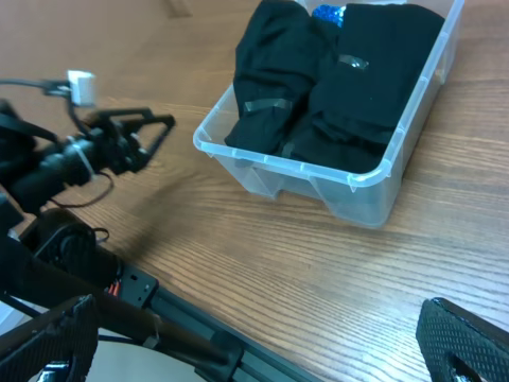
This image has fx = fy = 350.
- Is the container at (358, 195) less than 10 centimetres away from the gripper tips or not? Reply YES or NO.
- NO.
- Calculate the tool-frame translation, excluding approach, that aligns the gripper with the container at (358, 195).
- 11.0 centimetres right, then 9.4 centimetres down.
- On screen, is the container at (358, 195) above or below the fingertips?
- Above.
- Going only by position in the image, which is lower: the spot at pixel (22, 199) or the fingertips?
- The fingertips.
